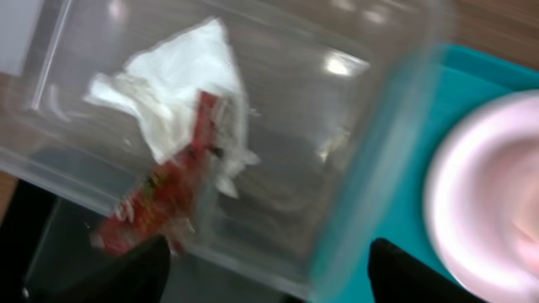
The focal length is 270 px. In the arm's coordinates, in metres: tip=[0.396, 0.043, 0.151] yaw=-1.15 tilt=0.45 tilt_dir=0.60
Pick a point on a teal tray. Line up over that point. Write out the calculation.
Teal tray: at (482, 77)
Spot straight below the gripper: (283, 186)
Error right in the picture ~ 0.170 m
Error up in the picture ~ 0.099 m
Picture right, in the arm's axes = (cos(yaw), sin(yaw)) = (cos(-1.15), sin(-1.15)) = (0.408, -0.913)
Picture up, in the arm's axes = (-sin(yaw), cos(yaw)) = (0.913, 0.408)
Move = error right * picture right + error up * picture up = 0.170 * (0.408, -0.913) + 0.099 * (0.913, 0.408) = (0.160, -0.115) m
New position = tip + move = (0.396, 0.043) + (0.160, -0.115) = (0.556, -0.072) m
Length of the move = sqrt(0.160**2 + (-0.115)**2) = 0.197 m
Lined up before the move (within 0.02 m)? 0.197 >= 0.02, so no
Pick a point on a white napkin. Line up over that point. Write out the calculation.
White napkin: at (188, 66)
Spot straight below the gripper: (283, 186)
Error right in the picture ~ -0.079 m
Error up in the picture ~ 0.101 m
Picture right, in the arm's axes = (cos(yaw), sin(yaw)) = (cos(-1.15), sin(-1.15)) = (0.408, -0.913)
Picture up, in the arm's axes = (-sin(yaw), cos(yaw)) = (0.913, 0.408)
Move = error right * picture right + error up * picture up = -0.079 * (0.408, -0.913) + 0.101 * (0.913, 0.408) = (0.060, 0.113) m
New position = tip + move = (0.396, 0.043) + (0.060, 0.113) = (0.456, 0.156) m
Length of the move = sqrt(0.060**2 + 0.113**2) = 0.128 m
Lined up before the move (within 0.02 m)? 0.128 >= 0.02, so no
